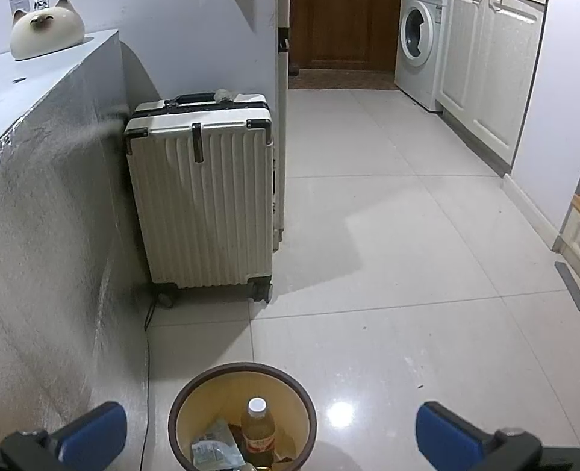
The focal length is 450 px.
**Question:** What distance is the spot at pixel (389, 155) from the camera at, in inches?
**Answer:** approx. 82.4 in

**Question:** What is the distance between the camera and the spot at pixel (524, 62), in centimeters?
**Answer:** approx. 161.5 cm

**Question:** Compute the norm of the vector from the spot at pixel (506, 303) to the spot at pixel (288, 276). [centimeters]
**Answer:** approx. 69.9 cm

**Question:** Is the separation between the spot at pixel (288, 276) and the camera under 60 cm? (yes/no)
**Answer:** no

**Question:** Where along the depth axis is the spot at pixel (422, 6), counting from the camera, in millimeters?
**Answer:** approx. 2425 mm

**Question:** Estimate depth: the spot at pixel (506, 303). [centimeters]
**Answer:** approx. 129.0 cm

